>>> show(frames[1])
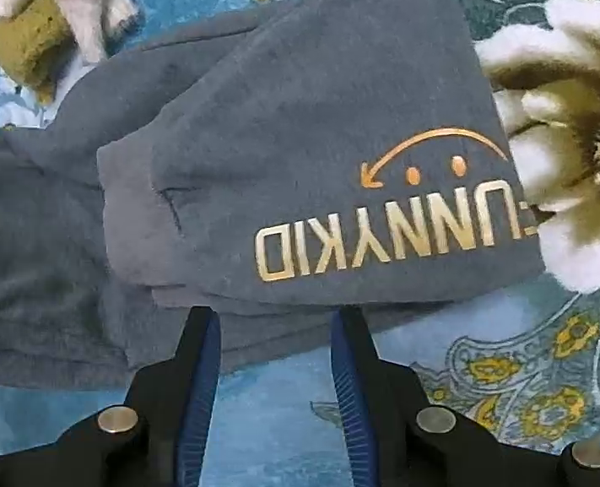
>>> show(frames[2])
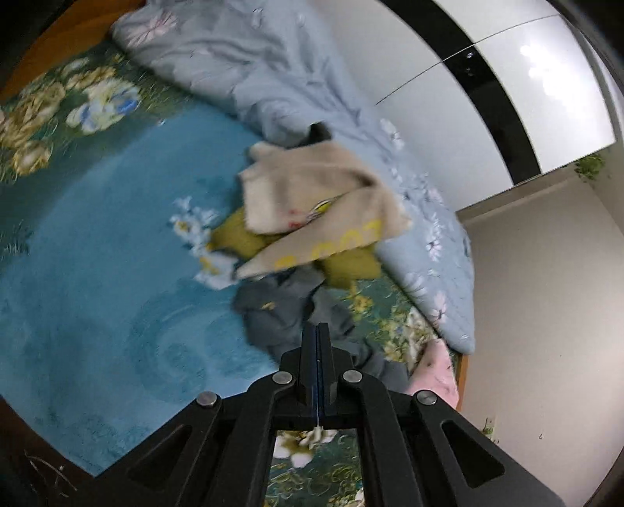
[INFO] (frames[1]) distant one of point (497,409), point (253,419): point (253,419)
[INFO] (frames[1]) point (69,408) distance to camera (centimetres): 40.0
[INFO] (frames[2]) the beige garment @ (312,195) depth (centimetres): 43.7
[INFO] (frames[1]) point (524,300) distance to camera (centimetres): 26.5
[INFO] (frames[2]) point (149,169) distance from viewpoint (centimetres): 35.6
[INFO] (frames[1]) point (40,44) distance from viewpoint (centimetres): 32.5
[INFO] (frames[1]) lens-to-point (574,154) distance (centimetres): 24.3
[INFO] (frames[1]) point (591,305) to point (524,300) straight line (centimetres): 3.9
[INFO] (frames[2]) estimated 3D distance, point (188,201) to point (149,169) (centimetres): 11.0
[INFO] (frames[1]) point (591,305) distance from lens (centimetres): 25.2
